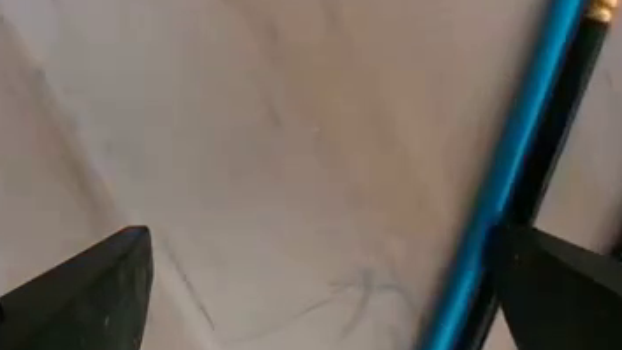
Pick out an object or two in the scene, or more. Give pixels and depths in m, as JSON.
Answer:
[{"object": "blue-handled brush", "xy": [492, 217], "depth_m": 0.113}]

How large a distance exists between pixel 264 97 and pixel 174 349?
6.1 centimetres

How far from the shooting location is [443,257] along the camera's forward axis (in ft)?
0.389

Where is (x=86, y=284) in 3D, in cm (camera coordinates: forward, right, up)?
(7.7, -3.1, -1.5)

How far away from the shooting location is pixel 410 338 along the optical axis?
0.124m

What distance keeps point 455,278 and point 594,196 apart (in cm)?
3.1

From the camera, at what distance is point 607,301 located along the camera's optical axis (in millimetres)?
77

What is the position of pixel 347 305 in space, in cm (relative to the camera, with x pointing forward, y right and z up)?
(12.3, 0.7, -2.7)

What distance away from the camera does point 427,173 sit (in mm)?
114

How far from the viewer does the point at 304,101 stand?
4.41 inches

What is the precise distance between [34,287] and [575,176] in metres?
0.097

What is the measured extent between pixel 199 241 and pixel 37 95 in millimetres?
45

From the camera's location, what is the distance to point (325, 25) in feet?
0.355

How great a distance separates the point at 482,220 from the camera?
0.375ft

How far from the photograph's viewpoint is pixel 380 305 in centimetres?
12.2
